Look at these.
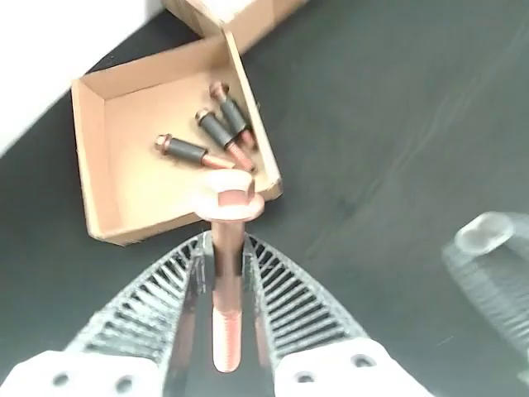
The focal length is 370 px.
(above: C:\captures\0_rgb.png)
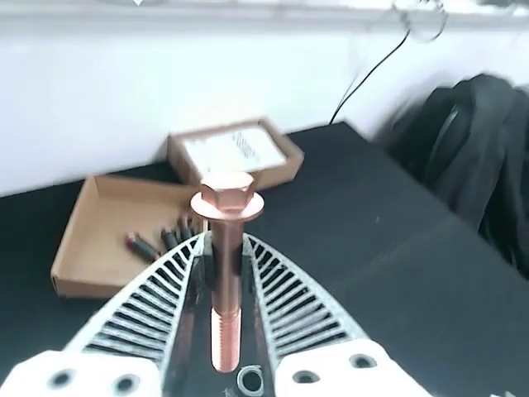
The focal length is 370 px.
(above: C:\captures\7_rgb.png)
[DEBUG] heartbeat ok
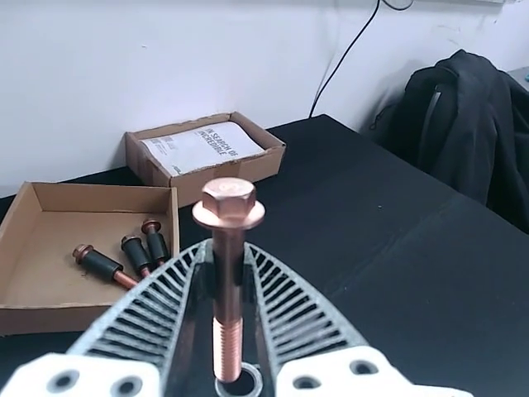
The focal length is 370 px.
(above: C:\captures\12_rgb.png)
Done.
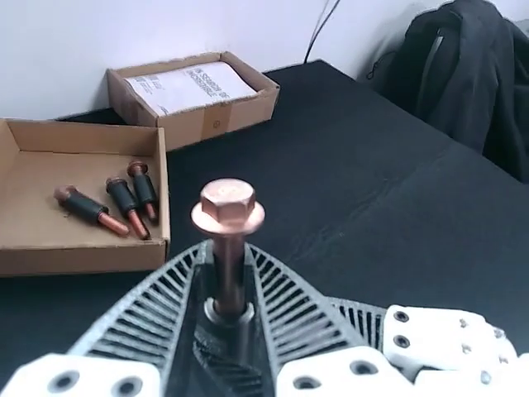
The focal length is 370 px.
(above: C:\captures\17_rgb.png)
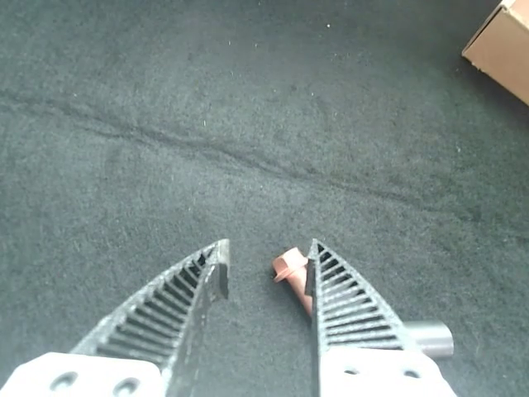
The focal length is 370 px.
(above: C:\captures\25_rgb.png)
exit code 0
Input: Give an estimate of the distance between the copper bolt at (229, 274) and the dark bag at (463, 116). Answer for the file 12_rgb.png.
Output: 32.4 inches
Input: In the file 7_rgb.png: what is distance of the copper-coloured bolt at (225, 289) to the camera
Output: 5.3 inches
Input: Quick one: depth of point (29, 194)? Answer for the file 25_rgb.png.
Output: 7.1 inches
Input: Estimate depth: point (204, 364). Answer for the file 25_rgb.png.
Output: 6.3 inches
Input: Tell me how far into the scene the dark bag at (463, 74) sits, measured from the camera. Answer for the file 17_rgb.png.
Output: 28.8 inches
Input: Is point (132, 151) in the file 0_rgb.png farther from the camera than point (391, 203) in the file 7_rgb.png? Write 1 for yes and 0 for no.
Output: 0
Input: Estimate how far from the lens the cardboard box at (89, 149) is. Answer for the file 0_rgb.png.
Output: 14.3 inches
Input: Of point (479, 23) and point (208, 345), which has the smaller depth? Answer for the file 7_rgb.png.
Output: Point (208, 345)
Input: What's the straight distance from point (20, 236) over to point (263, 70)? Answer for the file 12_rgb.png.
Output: 16.5 inches
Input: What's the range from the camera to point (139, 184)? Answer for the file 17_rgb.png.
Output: 13.6 inches
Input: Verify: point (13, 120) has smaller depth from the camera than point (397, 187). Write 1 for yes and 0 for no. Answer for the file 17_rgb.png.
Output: 1
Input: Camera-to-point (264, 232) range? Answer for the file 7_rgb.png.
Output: 22.8 inches
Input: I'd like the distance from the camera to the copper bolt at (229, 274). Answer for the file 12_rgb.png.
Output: 4.9 inches
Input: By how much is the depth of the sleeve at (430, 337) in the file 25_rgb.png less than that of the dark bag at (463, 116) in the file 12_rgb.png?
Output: 24.5 inches
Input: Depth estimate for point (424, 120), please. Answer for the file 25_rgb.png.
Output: 9.4 inches
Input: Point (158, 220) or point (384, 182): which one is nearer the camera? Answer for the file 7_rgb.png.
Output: Point (158, 220)
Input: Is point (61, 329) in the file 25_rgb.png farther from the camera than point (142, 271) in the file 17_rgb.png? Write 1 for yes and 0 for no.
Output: 0
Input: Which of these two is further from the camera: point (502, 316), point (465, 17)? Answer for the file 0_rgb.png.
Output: Point (465, 17)
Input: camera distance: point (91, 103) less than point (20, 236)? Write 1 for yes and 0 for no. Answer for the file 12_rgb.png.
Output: 0
